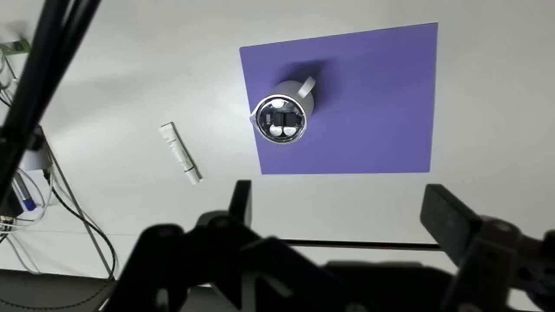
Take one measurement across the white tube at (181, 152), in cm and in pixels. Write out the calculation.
True size ≈ 14.7 cm
Opposite edges: (164, 124), (199, 181)
Apparent size = √((199 − 164)² + (181 − 124)²) = 67 px
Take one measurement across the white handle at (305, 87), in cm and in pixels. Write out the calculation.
True size ≈ 3.7 cm
Opposite edges: (300, 96), (313, 78)
Apparent size = √((313 − 300)² + (96 − 78)²) = 22 px
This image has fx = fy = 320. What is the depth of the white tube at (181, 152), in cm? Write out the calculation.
Depth = focal length × true size ÷ apparent size = 320 × 14.7 ÷ 67 = 70.2 cm
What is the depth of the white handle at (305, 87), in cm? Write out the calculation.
Depth = focal length × true size ÷ apparent size = 320 × 3.7 ÷ 22 = 53.8 cm
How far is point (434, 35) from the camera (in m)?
0.501
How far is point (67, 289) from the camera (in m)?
0.997
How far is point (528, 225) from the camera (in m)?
0.611
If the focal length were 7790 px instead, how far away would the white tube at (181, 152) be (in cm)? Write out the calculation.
Depth = focal length × true size ÷ apparent size = 7790 × 14.7 ÷ 67 = 1709.1 cm
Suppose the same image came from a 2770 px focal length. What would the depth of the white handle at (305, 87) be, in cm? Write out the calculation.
Depth = focal length × true size ÷ apparent size = 2770 × 3.7 ÷ 22 = 465.9 cm
